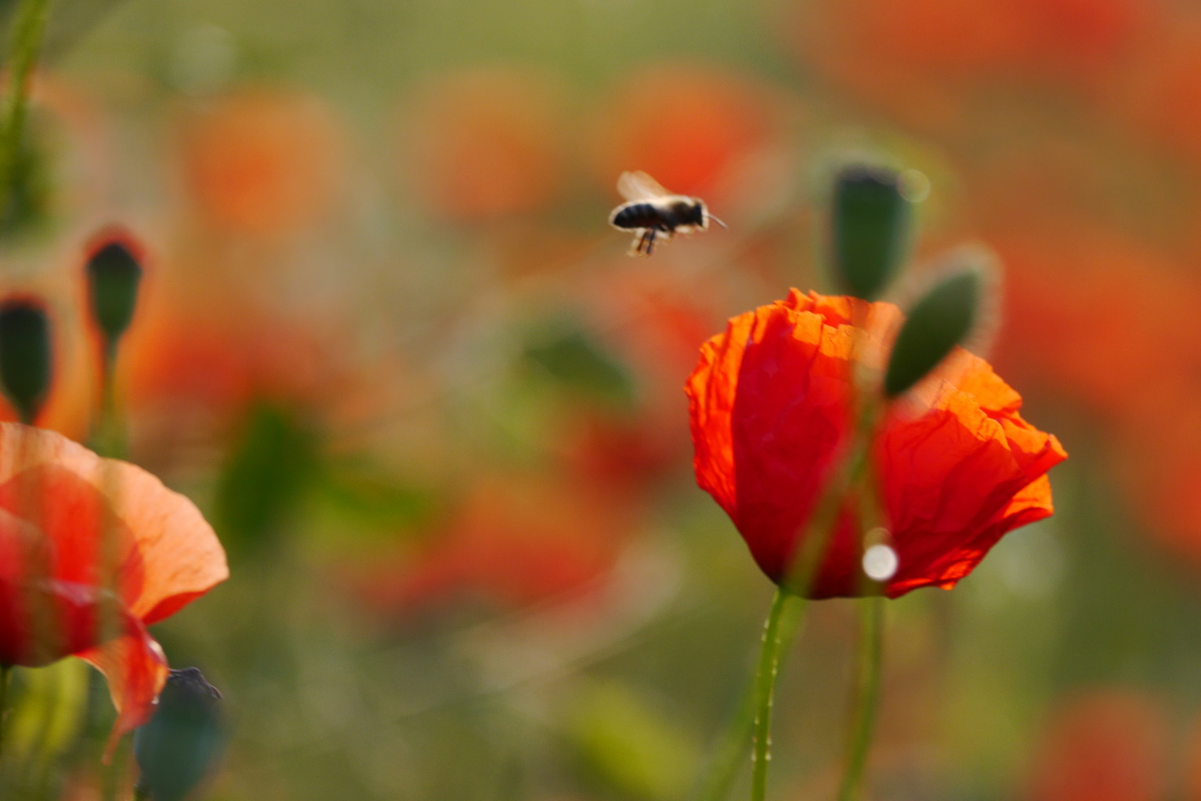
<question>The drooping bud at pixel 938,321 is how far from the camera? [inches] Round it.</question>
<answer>around 12 inches</answer>
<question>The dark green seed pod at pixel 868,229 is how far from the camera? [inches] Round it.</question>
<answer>around 13 inches</answer>
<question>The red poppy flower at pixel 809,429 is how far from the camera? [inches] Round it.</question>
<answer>around 12 inches</answer>
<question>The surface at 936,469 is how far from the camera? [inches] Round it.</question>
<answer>around 12 inches</answer>
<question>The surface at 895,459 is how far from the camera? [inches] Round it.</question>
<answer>around 12 inches</answer>
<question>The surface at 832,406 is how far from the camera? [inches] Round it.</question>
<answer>around 12 inches</answer>
